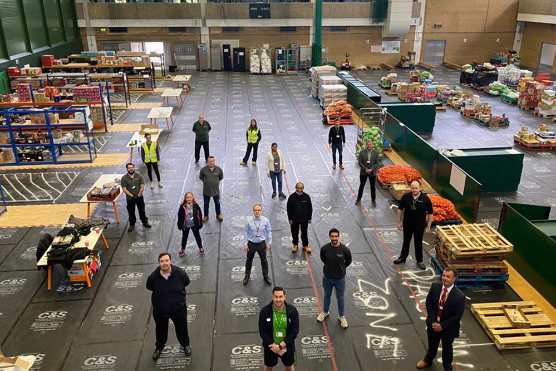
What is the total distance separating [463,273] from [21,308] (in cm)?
919

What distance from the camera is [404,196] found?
9.61 metres

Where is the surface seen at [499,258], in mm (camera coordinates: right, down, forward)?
(4745, 1568, 9477)

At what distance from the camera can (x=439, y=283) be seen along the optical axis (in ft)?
22.7

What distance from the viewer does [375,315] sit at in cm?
877

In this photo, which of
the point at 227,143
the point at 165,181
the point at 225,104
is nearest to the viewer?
the point at 165,181

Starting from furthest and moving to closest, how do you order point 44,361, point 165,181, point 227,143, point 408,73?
1. point 408,73
2. point 227,143
3. point 165,181
4. point 44,361

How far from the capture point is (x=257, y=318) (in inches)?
340

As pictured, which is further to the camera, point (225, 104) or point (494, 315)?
point (225, 104)

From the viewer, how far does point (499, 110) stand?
25.4 metres

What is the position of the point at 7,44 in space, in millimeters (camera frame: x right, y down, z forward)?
(-15601, -8138, 25516)

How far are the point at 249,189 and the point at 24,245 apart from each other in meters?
6.62

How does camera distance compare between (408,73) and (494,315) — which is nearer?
(494,315)

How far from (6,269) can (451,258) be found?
33.2ft

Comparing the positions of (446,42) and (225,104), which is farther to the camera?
(446,42)

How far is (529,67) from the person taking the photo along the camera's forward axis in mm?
40000

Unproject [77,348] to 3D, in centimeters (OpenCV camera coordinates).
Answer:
(-362, 293, 797)

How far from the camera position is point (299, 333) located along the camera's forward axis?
827cm

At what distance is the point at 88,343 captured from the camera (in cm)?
809

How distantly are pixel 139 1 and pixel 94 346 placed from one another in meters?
35.5

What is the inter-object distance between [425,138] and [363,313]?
1368 centimetres

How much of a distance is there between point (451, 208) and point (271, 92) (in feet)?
66.4

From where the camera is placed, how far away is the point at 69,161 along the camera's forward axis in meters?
17.2
